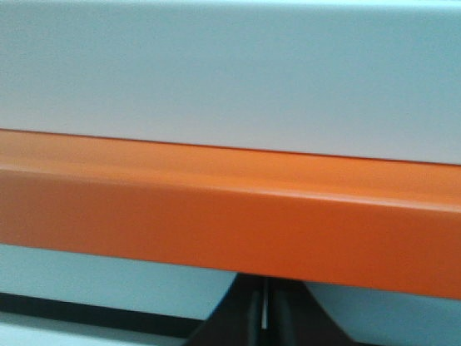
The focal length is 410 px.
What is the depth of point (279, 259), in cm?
9.2
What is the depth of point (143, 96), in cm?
10.3
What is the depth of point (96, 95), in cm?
10.6
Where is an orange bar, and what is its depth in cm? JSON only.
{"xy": [266, 217], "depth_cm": 8.6}
